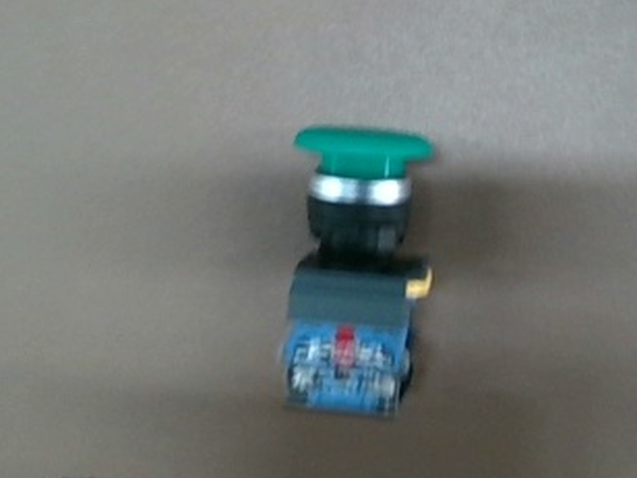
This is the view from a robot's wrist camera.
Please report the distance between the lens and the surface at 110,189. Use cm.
25.8 cm
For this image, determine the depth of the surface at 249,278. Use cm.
25.3 cm
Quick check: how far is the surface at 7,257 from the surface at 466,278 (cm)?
14.7 cm
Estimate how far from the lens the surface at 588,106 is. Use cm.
22.7 cm
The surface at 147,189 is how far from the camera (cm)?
25.5 cm
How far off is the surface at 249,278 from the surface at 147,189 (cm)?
4.2 cm
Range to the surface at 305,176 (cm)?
24.6 cm
